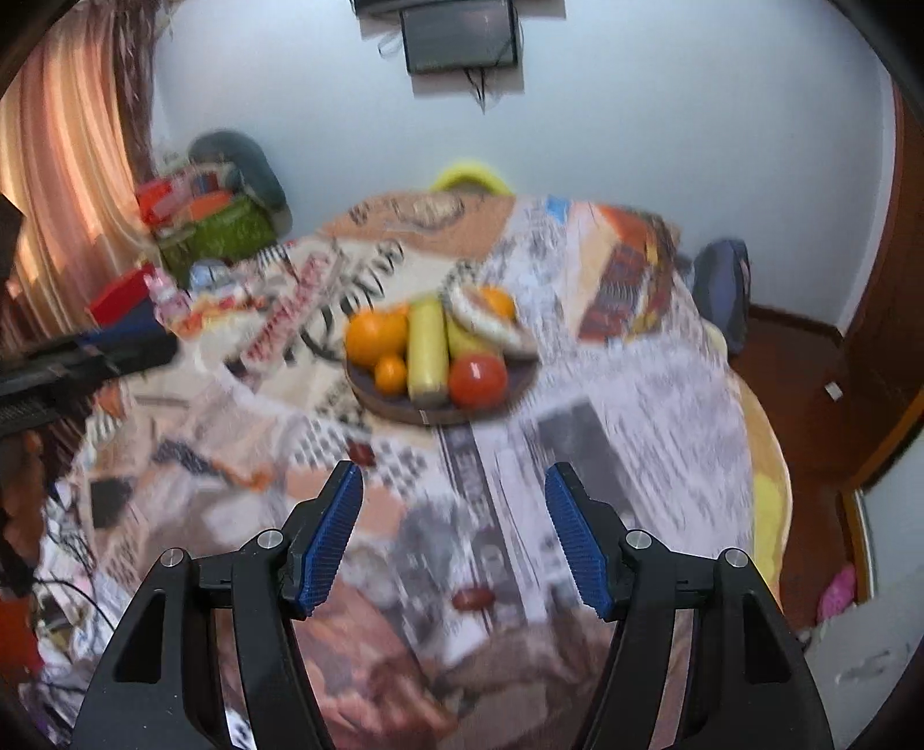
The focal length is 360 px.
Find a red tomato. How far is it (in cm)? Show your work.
Pixel: (476, 376)
Edge pixels: (448, 381), (507, 381)
Span in the image = 507 - 448 = 59 px
Real span: about 4.8 cm
Depth = focal length * real span / span in the image = 360 * 4.8 / 59 = 29.3 cm
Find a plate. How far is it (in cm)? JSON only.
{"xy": [521, 373], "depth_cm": 33.1}
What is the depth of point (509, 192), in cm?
123.9
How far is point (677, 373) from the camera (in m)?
0.321
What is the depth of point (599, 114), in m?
0.926
